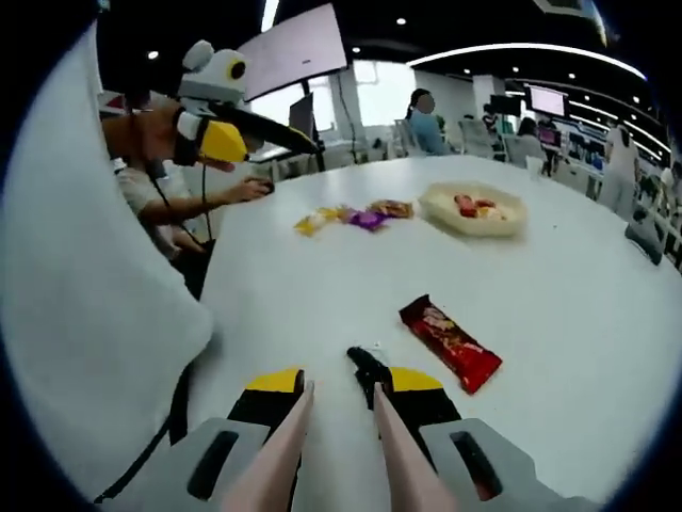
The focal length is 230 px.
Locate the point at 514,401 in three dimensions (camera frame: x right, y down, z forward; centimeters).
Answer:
(12.3, 10.0, 10.5)

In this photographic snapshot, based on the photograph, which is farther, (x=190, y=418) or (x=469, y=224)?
(x=469, y=224)

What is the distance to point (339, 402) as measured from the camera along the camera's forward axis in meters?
0.14

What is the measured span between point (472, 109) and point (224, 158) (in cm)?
656.7

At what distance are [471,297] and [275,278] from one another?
0.22 m

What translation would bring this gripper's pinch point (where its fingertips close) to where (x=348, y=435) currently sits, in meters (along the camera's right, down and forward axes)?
(-0.009, 0.055, -0.013)

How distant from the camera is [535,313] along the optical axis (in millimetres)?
163

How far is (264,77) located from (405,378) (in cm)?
120.8

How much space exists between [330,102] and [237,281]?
5037 millimetres

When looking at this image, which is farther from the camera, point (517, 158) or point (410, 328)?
point (517, 158)

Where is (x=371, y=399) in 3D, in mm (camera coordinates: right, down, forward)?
(18, 92, 132)

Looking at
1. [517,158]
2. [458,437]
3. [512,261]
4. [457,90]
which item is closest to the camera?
[458,437]

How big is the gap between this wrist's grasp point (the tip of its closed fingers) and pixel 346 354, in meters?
0.05

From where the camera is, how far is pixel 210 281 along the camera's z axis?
0.28 m

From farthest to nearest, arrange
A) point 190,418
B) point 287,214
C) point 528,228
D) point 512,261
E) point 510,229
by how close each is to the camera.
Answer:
point 287,214 > point 528,228 > point 510,229 > point 512,261 > point 190,418

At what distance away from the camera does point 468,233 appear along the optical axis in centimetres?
28.7

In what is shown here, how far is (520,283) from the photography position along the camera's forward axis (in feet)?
0.66

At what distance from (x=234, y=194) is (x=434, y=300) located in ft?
2.03

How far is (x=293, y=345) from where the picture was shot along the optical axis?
18.3 centimetres

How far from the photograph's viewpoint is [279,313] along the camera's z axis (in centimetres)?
21.8

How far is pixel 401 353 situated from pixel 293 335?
0.10 metres

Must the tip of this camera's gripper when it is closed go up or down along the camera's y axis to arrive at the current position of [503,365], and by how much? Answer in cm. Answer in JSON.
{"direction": "down", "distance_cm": 2.5}

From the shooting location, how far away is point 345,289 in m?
0.24

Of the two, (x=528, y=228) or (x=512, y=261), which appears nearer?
(x=512, y=261)

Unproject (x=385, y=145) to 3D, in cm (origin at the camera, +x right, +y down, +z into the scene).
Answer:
(90.4, -263.0, 449.4)

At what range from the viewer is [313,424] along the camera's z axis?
123mm

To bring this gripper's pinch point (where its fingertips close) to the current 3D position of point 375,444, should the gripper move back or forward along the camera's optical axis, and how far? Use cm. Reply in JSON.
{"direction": "back", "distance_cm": 2.0}
